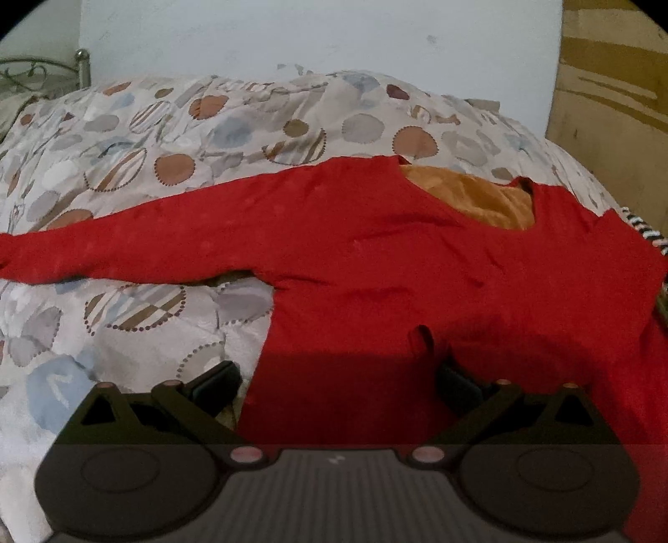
The patterned bedspread @ (125, 138) lies at a distance from the pale wall @ (334, 37) of about one hundred three centimetres.
The z-distance from the camera to the red long-sleeved garment @ (375, 259) is twenty centimetres.
The distance from the red long-sleeved garment @ (375, 259) to pixel (273, 45) is one hundred twenty-eight centimetres.
